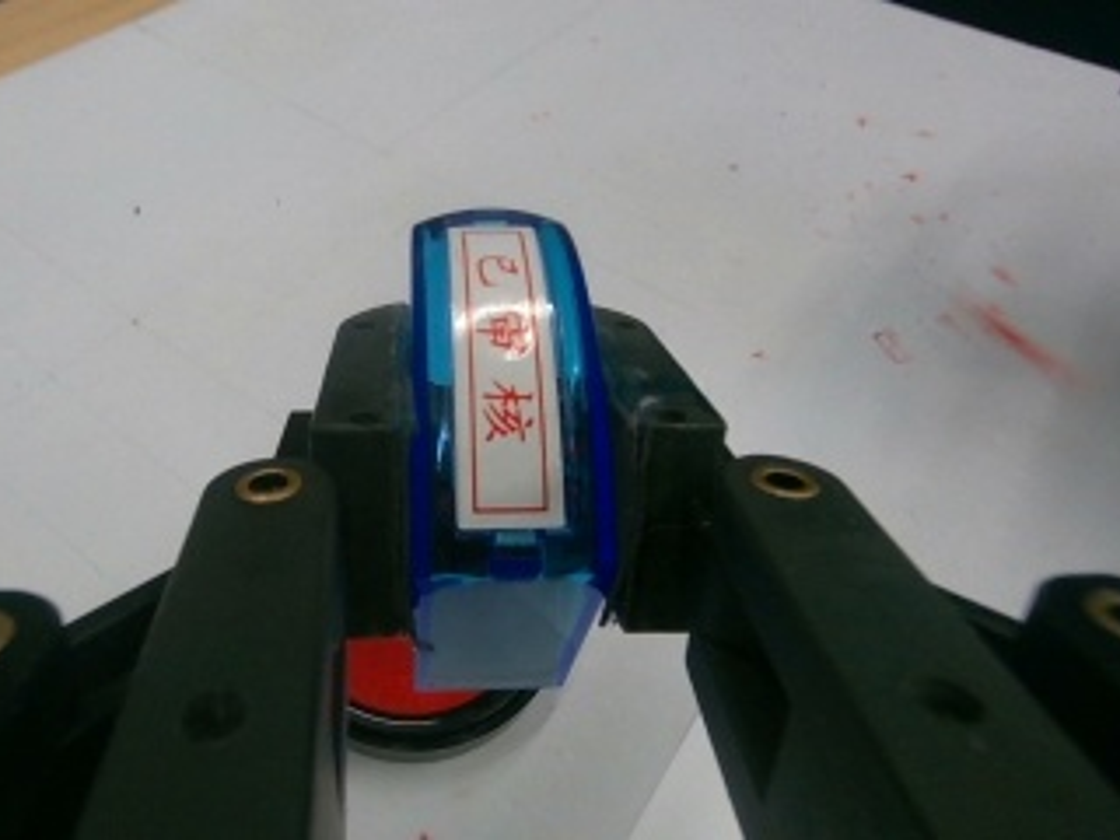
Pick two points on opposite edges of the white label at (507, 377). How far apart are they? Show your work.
Real span ≈ 1.1 cm
Edges: (456, 379), (554, 376)
Span in the image = √((554 − 456)² + (379 − 376)²) = 98 px
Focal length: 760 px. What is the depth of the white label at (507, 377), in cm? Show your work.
Distance from the camera = focal length × real span / span in the image = 760 × 1.1 / 98 = 8.5 cm
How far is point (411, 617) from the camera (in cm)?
8.6
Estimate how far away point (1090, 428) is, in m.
0.233
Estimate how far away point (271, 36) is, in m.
0.344
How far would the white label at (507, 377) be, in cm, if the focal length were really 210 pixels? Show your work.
Distance from the camera = focal length × real span / span in the image = 210 × 1.1 / 98 = 2.4 cm
